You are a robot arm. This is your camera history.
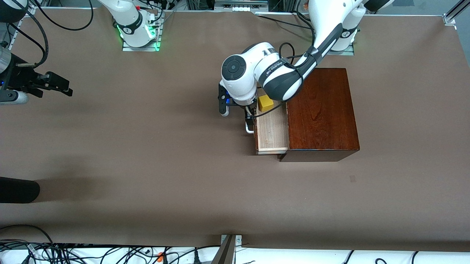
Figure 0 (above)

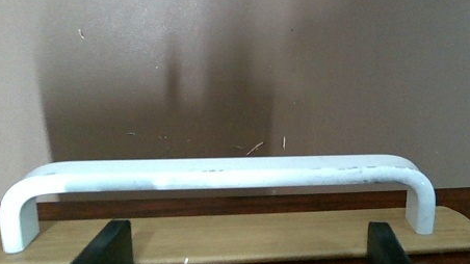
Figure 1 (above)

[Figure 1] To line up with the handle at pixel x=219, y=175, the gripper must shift left.
